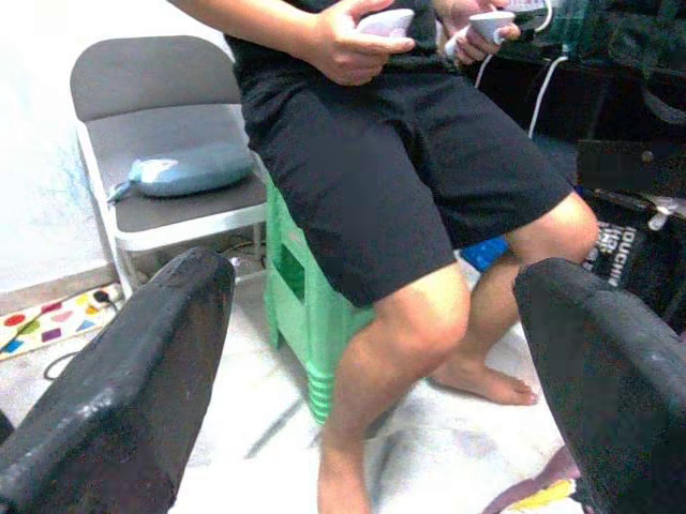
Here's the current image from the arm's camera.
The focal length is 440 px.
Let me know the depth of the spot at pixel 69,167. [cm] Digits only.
118.9
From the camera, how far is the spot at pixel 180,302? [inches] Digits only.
2.8
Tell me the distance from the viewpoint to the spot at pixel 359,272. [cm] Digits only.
56.3
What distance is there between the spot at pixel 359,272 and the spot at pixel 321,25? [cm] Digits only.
30.3
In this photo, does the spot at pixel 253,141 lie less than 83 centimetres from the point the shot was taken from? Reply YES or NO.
YES.
